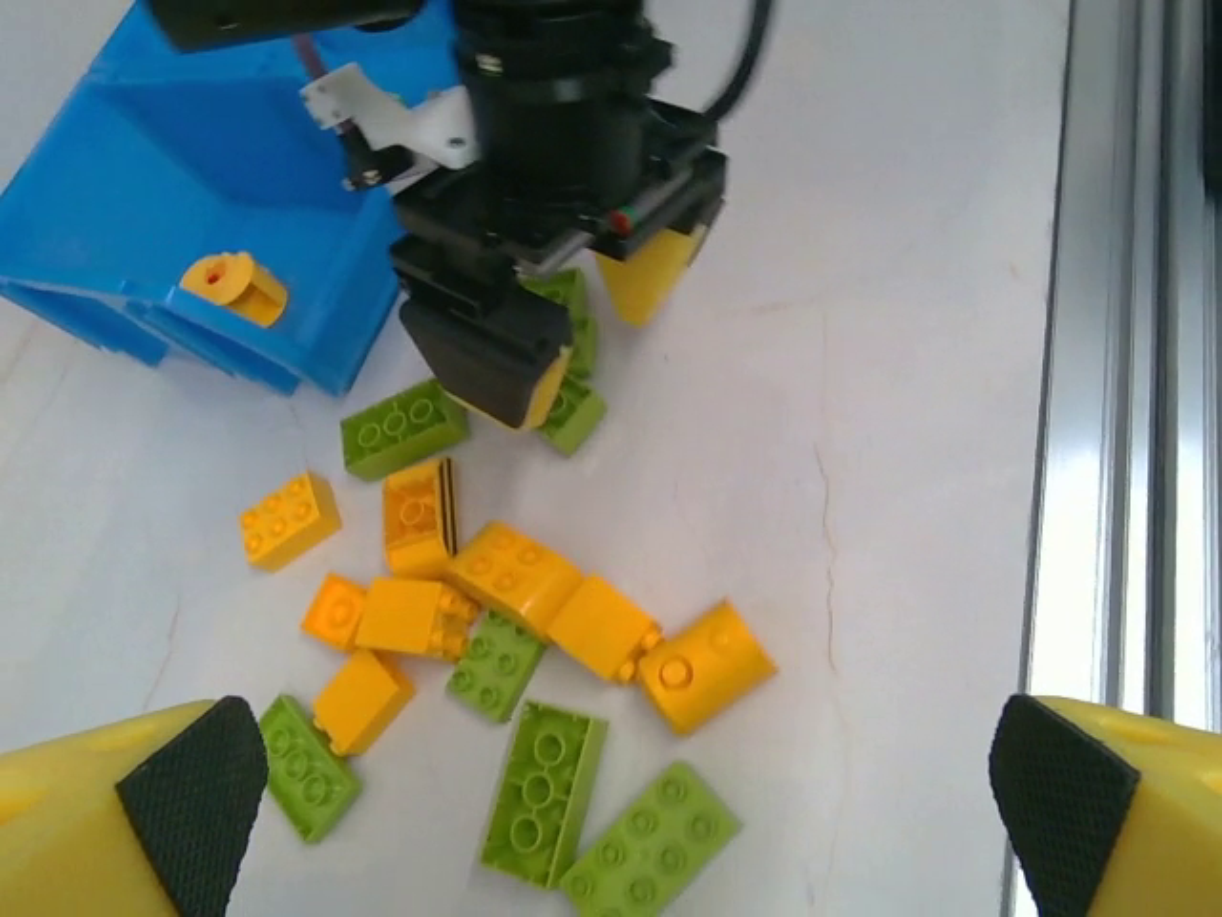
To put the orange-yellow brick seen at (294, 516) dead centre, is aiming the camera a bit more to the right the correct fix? no
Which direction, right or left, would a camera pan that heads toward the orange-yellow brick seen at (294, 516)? left
